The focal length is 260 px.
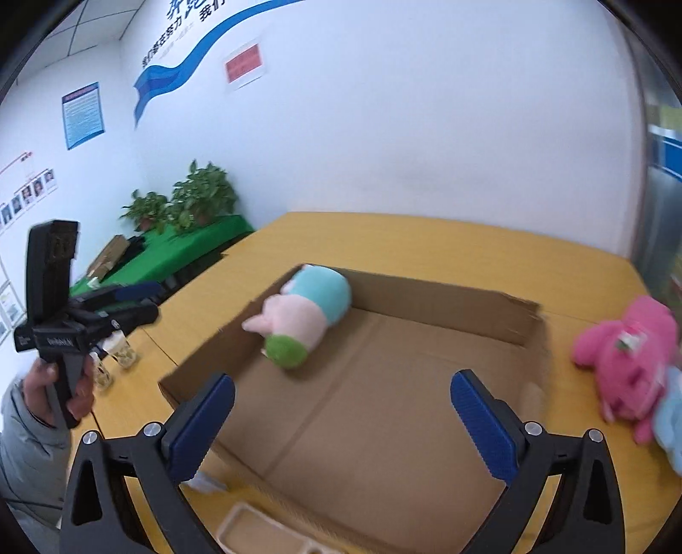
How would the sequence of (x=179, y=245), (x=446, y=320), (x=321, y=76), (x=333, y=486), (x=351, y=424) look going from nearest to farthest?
(x=333, y=486), (x=351, y=424), (x=446, y=320), (x=321, y=76), (x=179, y=245)

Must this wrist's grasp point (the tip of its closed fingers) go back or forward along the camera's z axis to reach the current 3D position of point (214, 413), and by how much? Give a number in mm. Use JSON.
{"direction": "back", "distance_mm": 44}

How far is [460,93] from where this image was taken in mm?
527

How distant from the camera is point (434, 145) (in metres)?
0.675

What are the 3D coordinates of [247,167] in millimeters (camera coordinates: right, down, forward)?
(-450, -618, 1102)

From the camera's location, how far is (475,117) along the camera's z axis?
554mm

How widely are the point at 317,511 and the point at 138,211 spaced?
7.760ft

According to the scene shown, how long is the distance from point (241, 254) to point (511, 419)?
895 millimetres

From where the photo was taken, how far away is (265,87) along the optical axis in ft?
2.585

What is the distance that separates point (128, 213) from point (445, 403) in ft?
8.139

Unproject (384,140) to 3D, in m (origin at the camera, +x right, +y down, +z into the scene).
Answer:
(0.142, -0.510, 0.745)

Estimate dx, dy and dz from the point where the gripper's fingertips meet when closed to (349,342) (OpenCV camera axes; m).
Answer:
(0.012, 0.042, 0.307)

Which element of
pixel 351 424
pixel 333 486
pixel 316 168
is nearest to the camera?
pixel 333 486

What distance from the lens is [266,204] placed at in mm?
1189

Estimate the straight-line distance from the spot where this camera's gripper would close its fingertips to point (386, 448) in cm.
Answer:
22.0

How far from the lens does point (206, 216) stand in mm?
1192

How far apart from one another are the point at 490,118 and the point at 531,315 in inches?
23.20

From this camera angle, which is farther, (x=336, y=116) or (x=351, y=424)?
(x=336, y=116)

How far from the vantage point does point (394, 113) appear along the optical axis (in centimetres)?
66.8

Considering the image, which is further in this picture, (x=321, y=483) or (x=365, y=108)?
(x=365, y=108)

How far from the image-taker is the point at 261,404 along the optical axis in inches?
14.10

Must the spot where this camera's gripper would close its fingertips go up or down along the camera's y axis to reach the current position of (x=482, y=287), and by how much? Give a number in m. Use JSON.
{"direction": "up", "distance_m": 0.055}

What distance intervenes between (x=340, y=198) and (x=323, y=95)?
0.414 meters

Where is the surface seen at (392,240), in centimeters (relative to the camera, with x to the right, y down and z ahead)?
(14.7, -15.6, 72.7)

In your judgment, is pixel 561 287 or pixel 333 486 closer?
pixel 333 486

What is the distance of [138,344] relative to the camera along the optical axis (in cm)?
53.8

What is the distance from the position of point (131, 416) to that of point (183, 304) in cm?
37.1
